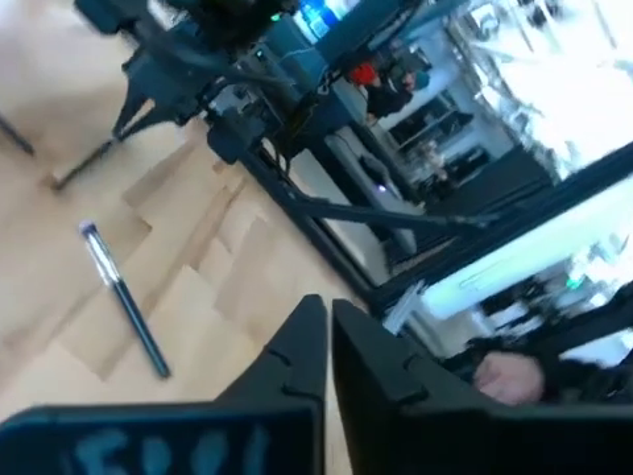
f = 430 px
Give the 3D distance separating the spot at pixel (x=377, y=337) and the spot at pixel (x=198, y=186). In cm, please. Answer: 45.2 centimetres.
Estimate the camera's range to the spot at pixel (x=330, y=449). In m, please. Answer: 0.432 metres.
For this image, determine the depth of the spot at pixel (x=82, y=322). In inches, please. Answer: 10.9 inches.
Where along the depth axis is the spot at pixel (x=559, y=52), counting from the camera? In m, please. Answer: 4.472 metres.
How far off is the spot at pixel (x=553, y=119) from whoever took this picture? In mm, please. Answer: 4637 millimetres.
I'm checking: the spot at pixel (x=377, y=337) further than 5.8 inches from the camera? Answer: No.
